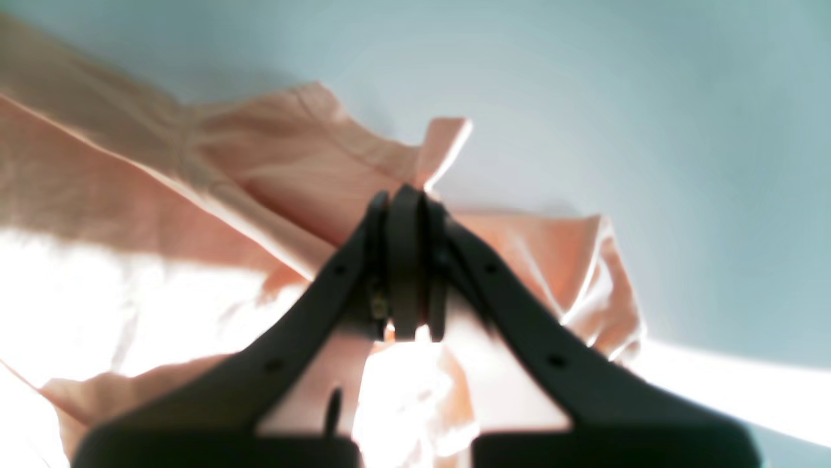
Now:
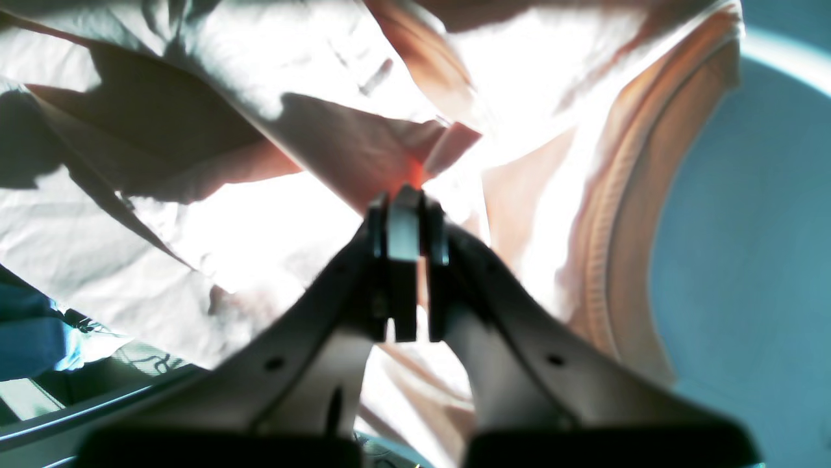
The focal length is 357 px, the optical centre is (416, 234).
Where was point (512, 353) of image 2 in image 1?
on the gripper
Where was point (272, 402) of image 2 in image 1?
on the gripper
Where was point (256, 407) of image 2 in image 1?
on the gripper
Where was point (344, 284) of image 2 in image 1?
on the gripper
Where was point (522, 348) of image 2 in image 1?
on the gripper
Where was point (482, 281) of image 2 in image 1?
on the gripper
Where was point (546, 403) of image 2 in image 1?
on the gripper
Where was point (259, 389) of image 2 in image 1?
on the gripper
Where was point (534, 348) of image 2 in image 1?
on the gripper
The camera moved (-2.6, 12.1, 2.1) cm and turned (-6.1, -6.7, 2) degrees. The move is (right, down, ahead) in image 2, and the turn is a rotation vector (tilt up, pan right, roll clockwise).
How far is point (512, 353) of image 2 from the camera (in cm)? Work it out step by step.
Match in image 1: it moves with the camera, so can't triangulate
Estimated depth ≈ 6.1 cm
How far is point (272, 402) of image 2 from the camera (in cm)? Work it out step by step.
Match in image 1: it moves with the camera, so can't triangulate
Estimated depth ≈ 5.0 cm
